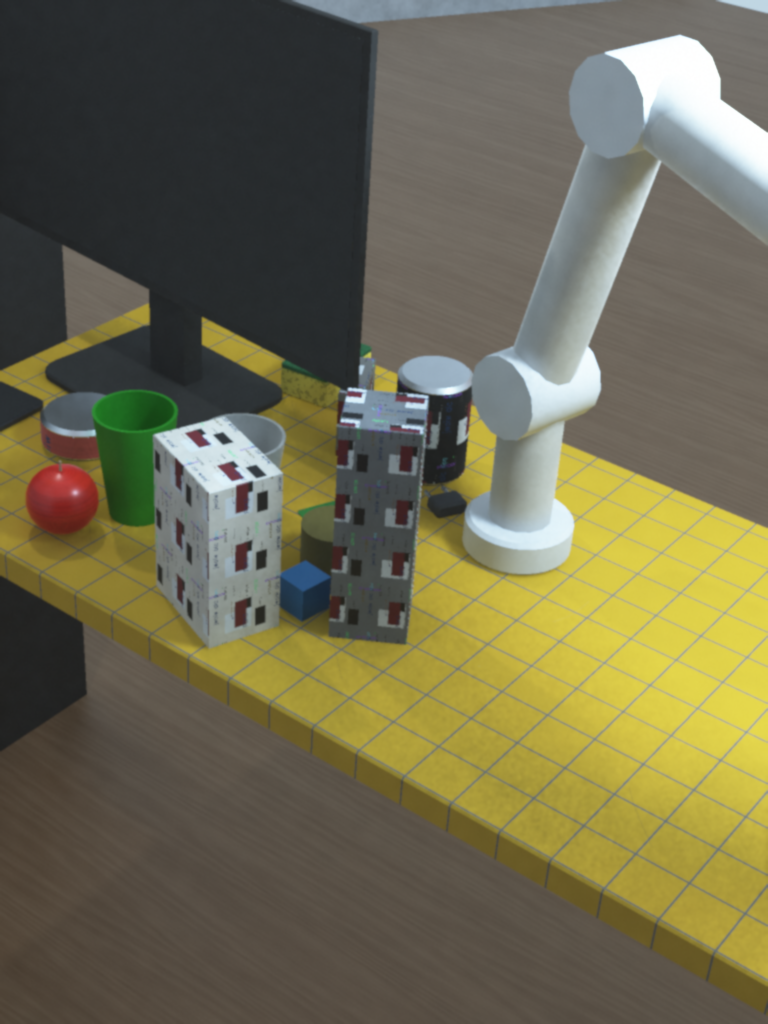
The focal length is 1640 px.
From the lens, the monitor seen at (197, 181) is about 5 ft away.
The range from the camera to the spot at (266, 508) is 4 ft.
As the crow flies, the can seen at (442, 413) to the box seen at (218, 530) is 1 ft.
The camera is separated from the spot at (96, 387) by 6 ft.
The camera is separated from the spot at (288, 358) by 5 ft.
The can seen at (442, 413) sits 5 ft from the camera.
